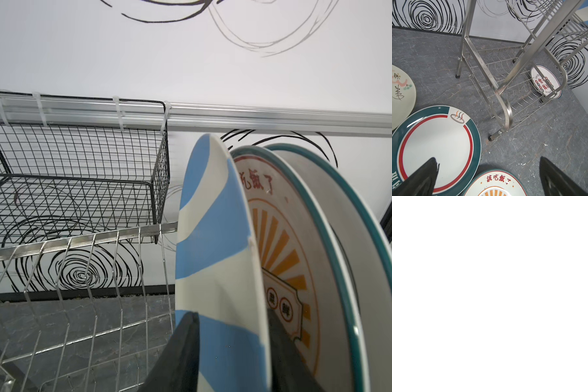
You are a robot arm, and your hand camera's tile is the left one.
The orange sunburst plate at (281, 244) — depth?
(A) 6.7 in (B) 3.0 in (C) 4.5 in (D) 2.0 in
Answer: (C) 4.5 in
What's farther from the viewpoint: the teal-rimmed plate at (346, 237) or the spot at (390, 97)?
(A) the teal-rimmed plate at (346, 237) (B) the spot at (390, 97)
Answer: (B) the spot at (390, 97)
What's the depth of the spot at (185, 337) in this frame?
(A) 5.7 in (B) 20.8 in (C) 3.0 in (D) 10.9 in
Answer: (C) 3.0 in
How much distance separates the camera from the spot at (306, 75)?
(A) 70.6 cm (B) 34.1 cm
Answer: (B) 34.1 cm
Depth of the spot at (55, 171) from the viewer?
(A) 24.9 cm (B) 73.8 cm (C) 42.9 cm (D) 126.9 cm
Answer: (C) 42.9 cm
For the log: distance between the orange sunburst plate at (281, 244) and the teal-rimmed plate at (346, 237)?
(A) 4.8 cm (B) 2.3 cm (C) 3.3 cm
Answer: (C) 3.3 cm
